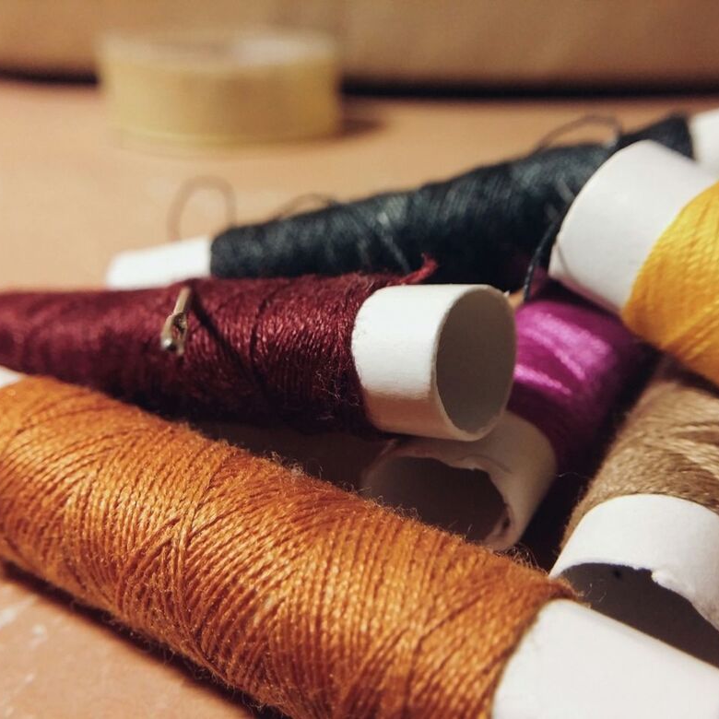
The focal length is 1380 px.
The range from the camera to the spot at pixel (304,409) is 10.2 cm.
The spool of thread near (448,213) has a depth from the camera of 12.2 cm.
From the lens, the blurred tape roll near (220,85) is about 19.8 cm away.
